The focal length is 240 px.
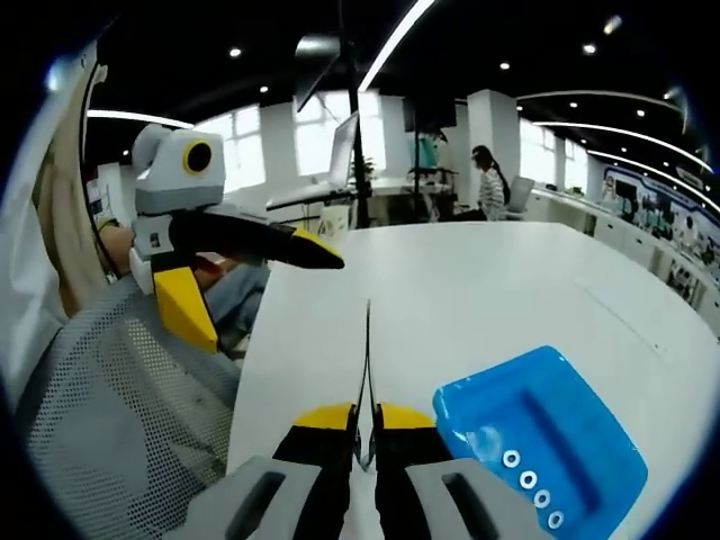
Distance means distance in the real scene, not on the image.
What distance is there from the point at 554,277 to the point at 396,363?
384mm

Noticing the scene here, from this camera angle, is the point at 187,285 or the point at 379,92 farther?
the point at 379,92

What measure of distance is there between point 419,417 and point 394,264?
369 mm

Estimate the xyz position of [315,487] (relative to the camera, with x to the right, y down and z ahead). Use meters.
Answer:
(-0.012, 0.050, 0.043)

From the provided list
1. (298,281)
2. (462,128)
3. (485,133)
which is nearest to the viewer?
(298,281)

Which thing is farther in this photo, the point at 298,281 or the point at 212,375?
the point at 298,281

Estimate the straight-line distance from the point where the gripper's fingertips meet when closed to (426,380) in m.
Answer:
0.102

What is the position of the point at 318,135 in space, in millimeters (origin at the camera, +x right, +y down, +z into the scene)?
(-766, -2674, 3477)

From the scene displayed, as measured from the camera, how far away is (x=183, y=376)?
166 mm

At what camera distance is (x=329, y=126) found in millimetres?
3427

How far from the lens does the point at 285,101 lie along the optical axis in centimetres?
304.1

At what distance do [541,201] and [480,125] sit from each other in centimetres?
179.2

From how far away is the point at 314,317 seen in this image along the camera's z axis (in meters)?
0.309

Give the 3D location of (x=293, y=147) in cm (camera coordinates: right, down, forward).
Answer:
(-121.8, -245.7, 349.7)

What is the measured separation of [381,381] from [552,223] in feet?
3.498

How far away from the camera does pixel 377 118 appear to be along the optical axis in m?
3.483

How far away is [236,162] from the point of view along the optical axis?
11.102 ft

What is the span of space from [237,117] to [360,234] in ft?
14.244

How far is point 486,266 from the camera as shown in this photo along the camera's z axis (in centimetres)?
41.5

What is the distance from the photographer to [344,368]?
22.9cm

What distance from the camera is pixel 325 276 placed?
41.7cm

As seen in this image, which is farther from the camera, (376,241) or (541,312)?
(376,241)

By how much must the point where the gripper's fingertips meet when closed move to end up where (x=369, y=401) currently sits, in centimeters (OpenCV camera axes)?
(0.2, 3.7, 6.7)

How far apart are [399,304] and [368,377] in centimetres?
13.5

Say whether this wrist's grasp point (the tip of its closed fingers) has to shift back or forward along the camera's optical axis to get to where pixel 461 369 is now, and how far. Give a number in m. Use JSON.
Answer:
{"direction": "forward", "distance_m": 0.088}

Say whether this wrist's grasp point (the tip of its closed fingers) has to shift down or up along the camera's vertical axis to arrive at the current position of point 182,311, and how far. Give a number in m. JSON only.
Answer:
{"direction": "up", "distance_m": 0.052}

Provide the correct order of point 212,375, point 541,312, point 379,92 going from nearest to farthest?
point 212,375
point 541,312
point 379,92
